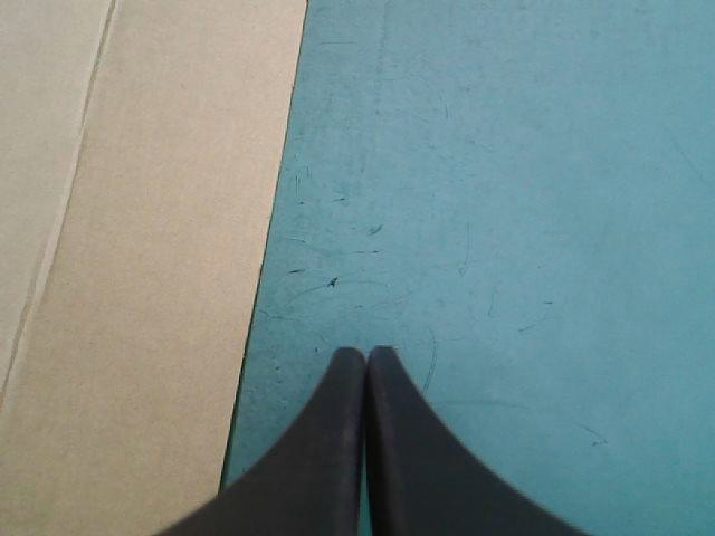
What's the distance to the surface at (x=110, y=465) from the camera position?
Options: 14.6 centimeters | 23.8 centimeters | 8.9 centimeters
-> 23.8 centimeters
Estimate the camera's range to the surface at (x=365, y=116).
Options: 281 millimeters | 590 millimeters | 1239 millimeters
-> 281 millimeters
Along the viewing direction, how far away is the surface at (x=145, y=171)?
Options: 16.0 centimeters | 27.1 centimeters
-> 27.1 centimeters
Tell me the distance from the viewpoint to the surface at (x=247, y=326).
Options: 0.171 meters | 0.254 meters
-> 0.254 meters
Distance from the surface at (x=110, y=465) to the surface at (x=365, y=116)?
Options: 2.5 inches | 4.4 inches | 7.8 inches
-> 7.8 inches
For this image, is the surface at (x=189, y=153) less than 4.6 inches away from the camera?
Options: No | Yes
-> No
